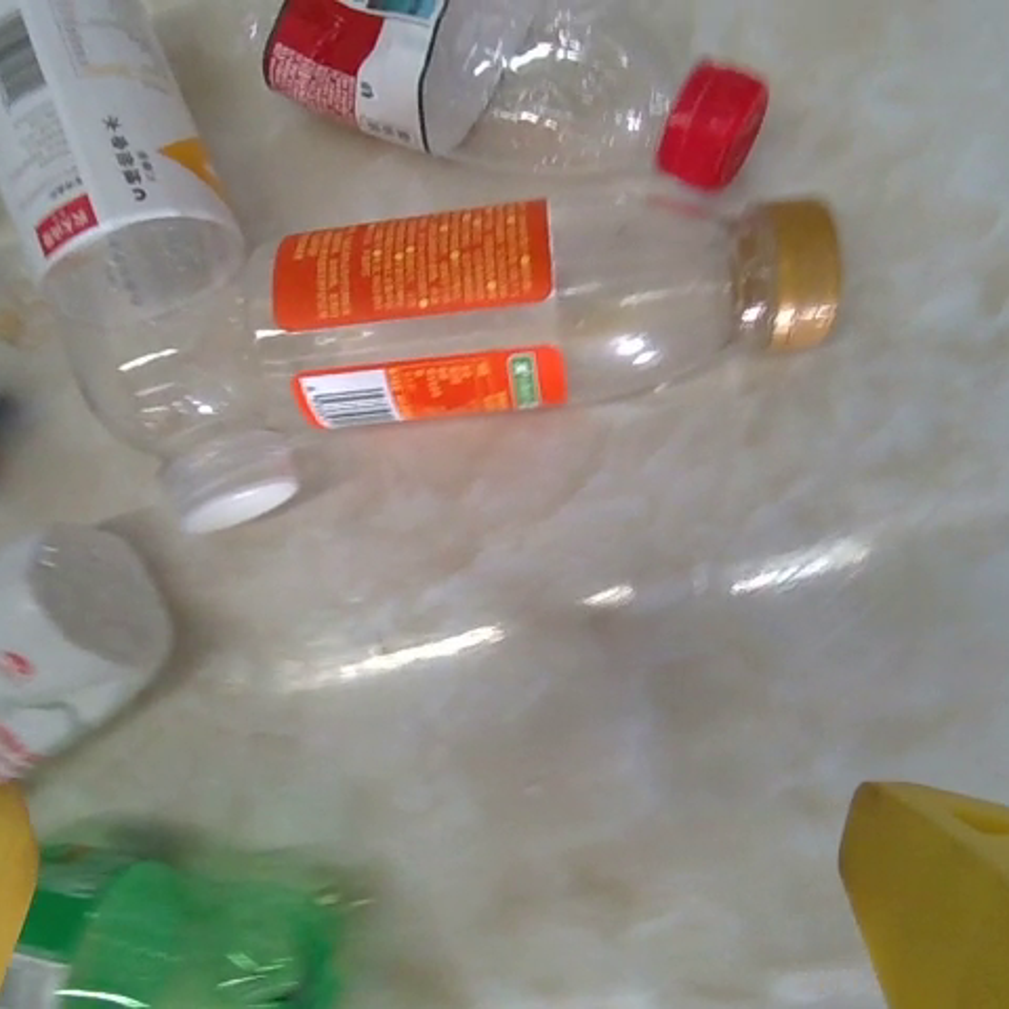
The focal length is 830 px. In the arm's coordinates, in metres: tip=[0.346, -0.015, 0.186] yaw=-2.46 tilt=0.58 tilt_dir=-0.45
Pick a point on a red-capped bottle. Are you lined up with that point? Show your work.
Red-capped bottle: pixel (497, 74)
Going straight down, the gripper lands at: (584, 662)
Offset right in the image ≈ -0.018 m
Offset up in the image ≈ 0.176 m
Image right, in the arm's axes = (cos(yaw), sin(yaw)) = (cos(-2.46), sin(-2.46)) = (-0.777, -0.630)
Image up, in the arm's axes = (-sin(yaw), cos(yaw)) = (0.630, -0.777)
Move = offset right × image right + offset up × image up = -0.018 × (-0.777, -0.630) + 0.176 × (0.630, -0.777) = (0.125, -0.125) m
Target = tip + move = (0.346, -0.015) + (0.125, -0.125) = (0.471, -0.140) m
Length of the move = √(0.125² + (-0.125)²) = 0.177 m
Lined up (within 0.02 m)? 0.177 ≥ 0.02, so no
